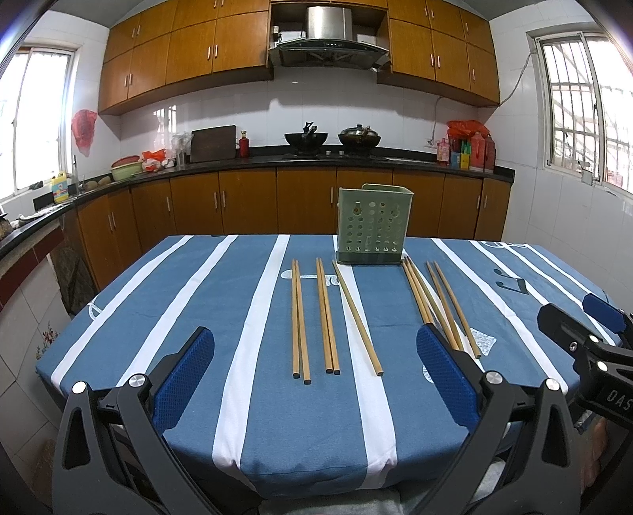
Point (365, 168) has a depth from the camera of 58.0 inches.
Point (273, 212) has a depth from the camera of 61.3 inches.
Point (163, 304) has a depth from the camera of 12.7 inches.
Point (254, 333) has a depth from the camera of 11.3 inches.
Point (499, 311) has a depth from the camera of 12.2 inches.
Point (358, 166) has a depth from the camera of 57.7 inches.
